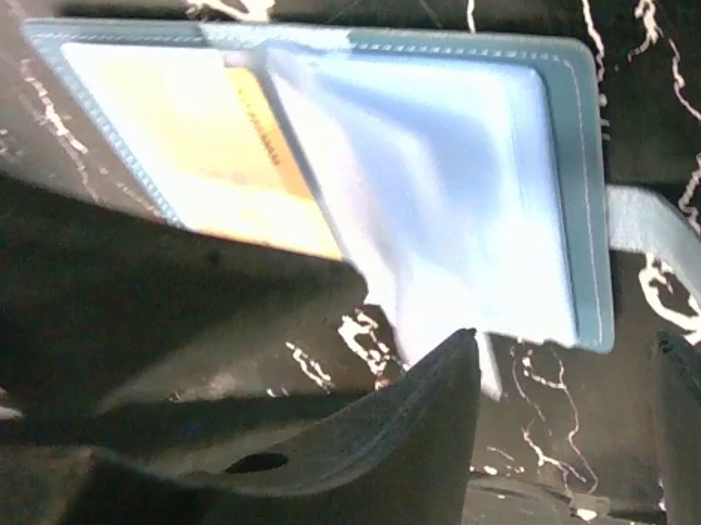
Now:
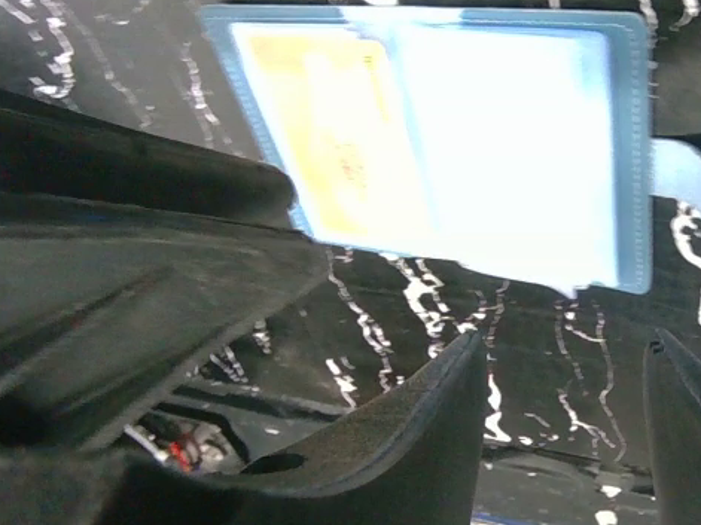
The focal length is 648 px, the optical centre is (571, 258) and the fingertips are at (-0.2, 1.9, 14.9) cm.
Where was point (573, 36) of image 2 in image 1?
[496, 71]
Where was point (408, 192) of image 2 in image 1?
[319, 238]
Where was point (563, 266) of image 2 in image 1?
[511, 318]
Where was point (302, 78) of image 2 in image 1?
[166, 109]
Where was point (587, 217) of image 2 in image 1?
[533, 272]
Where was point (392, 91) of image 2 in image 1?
[277, 129]
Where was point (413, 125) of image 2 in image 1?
[310, 168]
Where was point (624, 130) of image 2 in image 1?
[571, 178]
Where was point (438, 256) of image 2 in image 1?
[368, 303]
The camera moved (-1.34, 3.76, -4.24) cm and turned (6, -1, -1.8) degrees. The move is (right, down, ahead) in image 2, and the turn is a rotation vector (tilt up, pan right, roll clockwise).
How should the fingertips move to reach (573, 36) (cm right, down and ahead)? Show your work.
Same point in image 1: (496, 71)
Lens distortion: small
With the camera's turn undone = (496, 71) rotated by (-6, 1, 1.8) degrees = (514, 141)
Parallax in y = 141 − 36 = 105 px
Pixels from centre = 141 − 258 = -117 px
Depth = (focal length × move down − pixels from centre × move ahead) / parallax = (648 × 3.76 − (-117) × (-4.24)) / 105 = (2436.48 − 496.08) / 105 = 1940.4 / 105 = 18.5 cm
Right of the camera = (x − centre x) × depth / focal length = (573 − 571) × 18.5 / 648 = 0.1 cm
Down from the camera = (y − centre y) × depth / focal length = (36 − 258) × 18.5 / 648 = -6.3 cm
Offset = (right, down, depth) − fingertips = (0.1, -6.3, 18.5) − (-0.2, 1.9, 14.9) = (0.3, -8.2, 3.6) cm
Would closing now pinch that exact spot? no
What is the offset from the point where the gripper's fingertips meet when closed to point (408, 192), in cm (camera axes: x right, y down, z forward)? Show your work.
Same point in image 1: (319, 238)
Lens distortion: small
With the camera's turn undone = (319, 238) rotated by (-6, 1, 1.8) degrees = (331, 298)
Parallax in y = 298 − 192 = 106 px
Pixels from centre = 298 − 258 = 40 px
Depth = (focal length × move down − pixels from centre × move ahead) / parallax = (648 × 3.76 − 40 × (-4.24)) / 106 = (2436.48 − (-169.6)) / 106 = 2606.08 / 106 = 24.6 cm
Right of the camera = (x − centre x) × depth / focal length = (408 − 571) × 24.6 / 648 = -6.2 cm
Down from the camera = (y − centre y) × depth / focal length = (192 − 258) × 24.6 / 648 = -2.5 cm
Offset = (right, down, depth) − fingertips = (-6.2, -2.5, 24.6) − (-0.2, 1.9, 14.9) = (-6.0, -4.4, 9.7) cm
Would closing now pinch that exact spot? no
